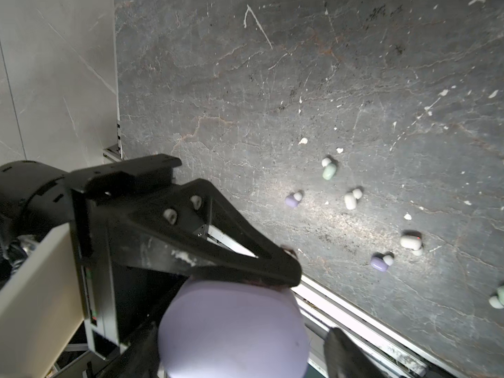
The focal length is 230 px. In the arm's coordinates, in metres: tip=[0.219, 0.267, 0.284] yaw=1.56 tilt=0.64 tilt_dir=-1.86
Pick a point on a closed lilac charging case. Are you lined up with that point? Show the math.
Closed lilac charging case: pixel (231, 338)
Spot straight below the gripper: (242, 337)
Gap right in the picture: about 0.001 m
Gap up in the picture: about 0.007 m
Picture right, in the arm's axes = (cos(yaw), sin(yaw)) = (cos(1.56), sin(1.56)) = (0.011, 1.000)
Picture up, in the arm's axes = (-sin(yaw), cos(yaw)) = (-1.000, 0.011)
Move = gap right * picture right + gap up * picture up = 0.001 * (0.011, 1.000) + 0.007 * (-1.000, 0.011) = (-0.007, 0.001) m
Goal = tip + move = (0.219, 0.267) + (-0.007, 0.001) = (0.212, 0.268) m
Distance to move = sqrt((-0.007)^2 + 0.001^2) = 0.007 m
Lined up (within 0.02 m)? 0.007 < 0.02, so yes
